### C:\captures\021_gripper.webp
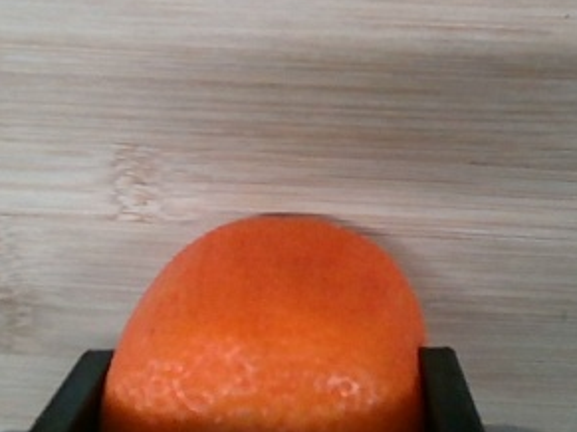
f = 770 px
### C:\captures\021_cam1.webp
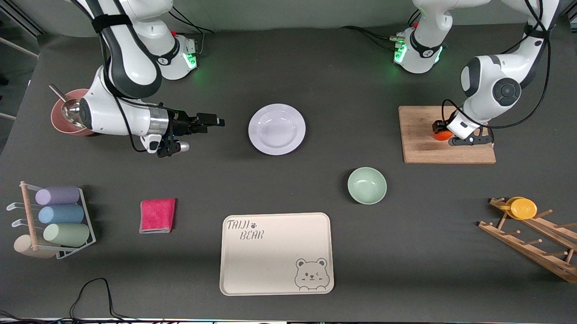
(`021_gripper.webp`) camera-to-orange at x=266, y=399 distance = 13.3 cm
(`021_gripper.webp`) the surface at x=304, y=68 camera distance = 16.0 cm
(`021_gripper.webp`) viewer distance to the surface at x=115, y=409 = 14.2 cm
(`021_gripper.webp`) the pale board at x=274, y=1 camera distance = 15.5 cm
